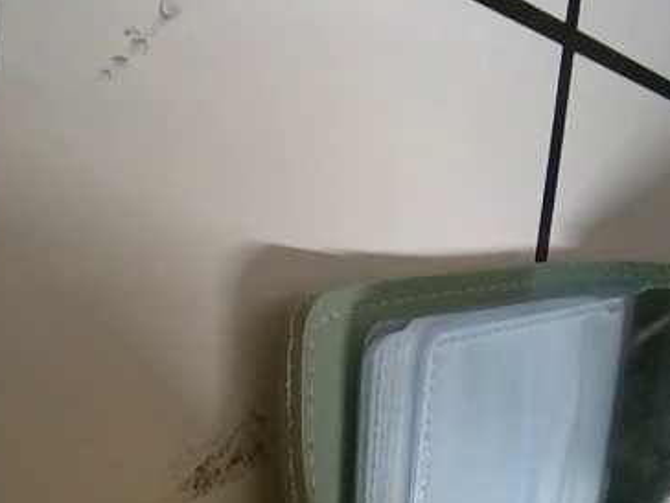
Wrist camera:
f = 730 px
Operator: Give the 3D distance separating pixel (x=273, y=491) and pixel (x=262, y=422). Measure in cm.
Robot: 1 cm.
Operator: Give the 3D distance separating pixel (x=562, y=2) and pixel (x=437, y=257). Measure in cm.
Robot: 5 cm.
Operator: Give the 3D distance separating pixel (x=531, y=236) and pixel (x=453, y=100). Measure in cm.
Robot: 3 cm.
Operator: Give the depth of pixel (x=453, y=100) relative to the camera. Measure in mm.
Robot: 115 mm.
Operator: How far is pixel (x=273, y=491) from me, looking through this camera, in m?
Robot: 0.10 m.
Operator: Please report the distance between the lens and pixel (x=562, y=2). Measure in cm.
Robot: 13 cm.
